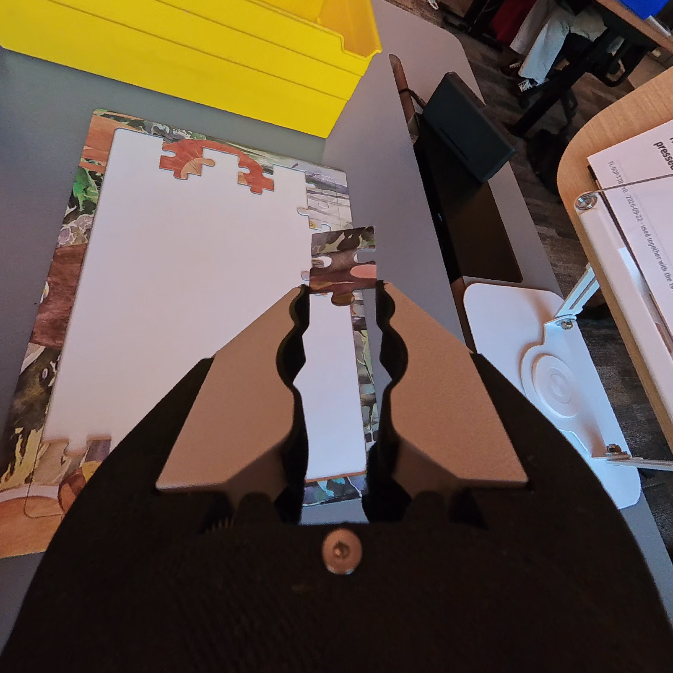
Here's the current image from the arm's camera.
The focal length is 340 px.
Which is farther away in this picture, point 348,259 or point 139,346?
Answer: point 139,346
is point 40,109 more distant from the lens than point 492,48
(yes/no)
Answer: no
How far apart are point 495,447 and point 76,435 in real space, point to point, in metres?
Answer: 0.215 metres
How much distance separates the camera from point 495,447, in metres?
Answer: 0.070 metres
